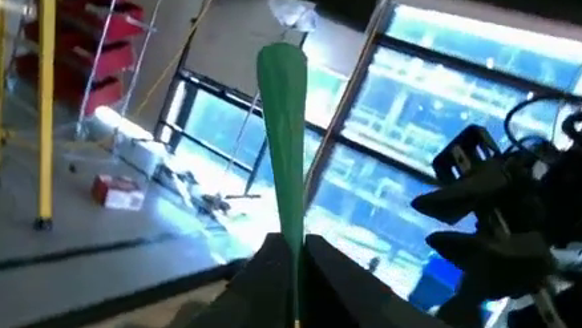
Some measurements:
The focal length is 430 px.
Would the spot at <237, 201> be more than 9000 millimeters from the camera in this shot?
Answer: No.
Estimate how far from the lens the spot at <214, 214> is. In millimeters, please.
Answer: About 3331 millimeters.
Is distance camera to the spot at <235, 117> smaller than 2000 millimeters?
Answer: No.
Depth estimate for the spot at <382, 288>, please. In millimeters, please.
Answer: About 75 millimeters.
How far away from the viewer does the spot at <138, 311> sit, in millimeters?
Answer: About 596 millimeters.
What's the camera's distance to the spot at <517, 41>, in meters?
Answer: About 3.134 meters.
